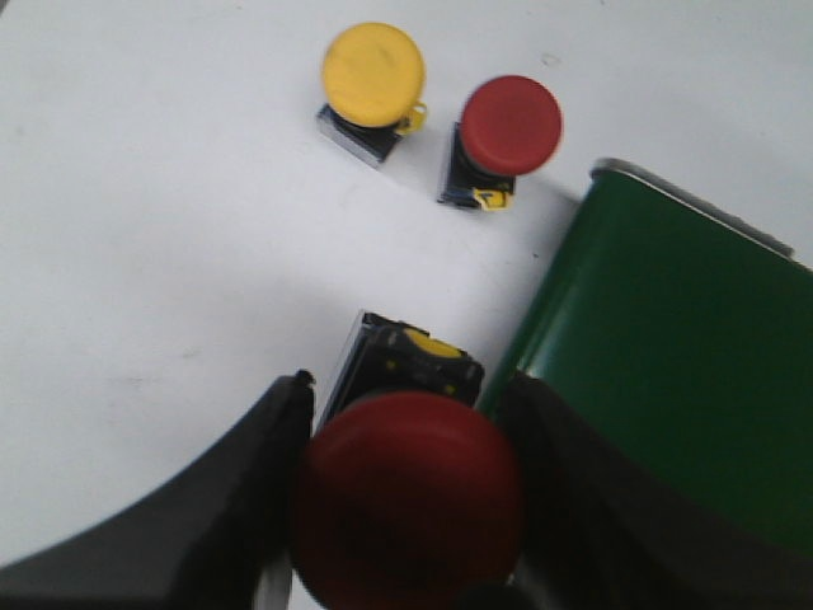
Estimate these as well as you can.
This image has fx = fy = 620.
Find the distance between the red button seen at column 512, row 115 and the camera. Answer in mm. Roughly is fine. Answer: The camera is separated from the red button seen at column 512, row 115 by 229 mm.
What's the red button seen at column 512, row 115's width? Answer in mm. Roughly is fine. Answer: To grasp the red button seen at column 512, row 115, the gripper must open about 36 mm.
